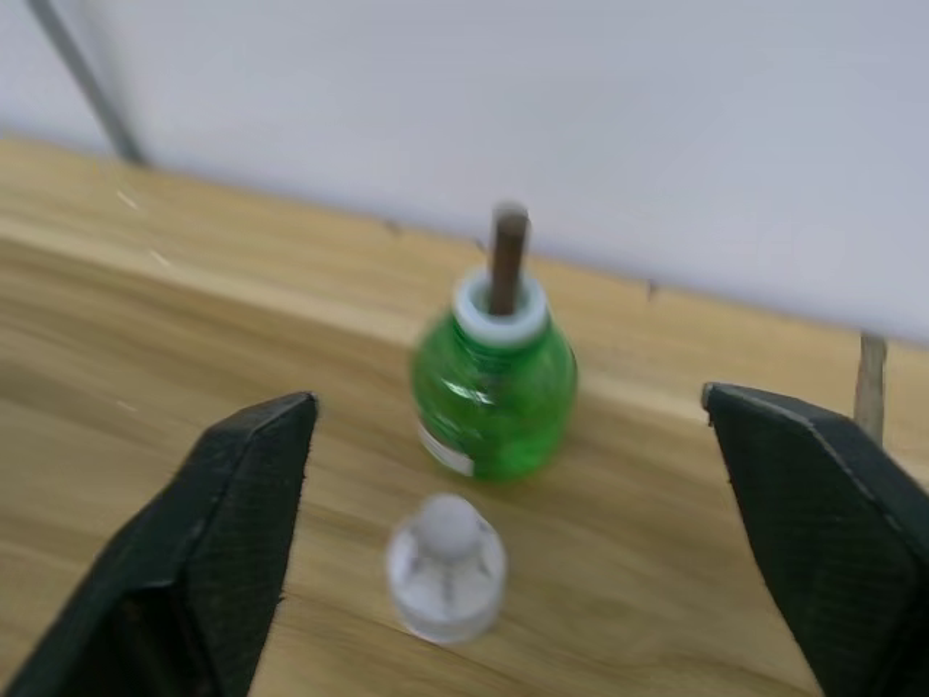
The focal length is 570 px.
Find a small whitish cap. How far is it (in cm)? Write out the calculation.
Location: (446, 565)
Endpoints: (386, 569), (505, 569)
Apparent size = 505 − 386 = 119 px
Real size ≈ 2.8 cm
Distance = focal length × real size ÷ apparent size = 570 × 2.8 ÷ 119 = 13.4 cm
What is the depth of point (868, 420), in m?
0.18
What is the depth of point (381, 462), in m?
0.16
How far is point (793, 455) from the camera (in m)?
0.07
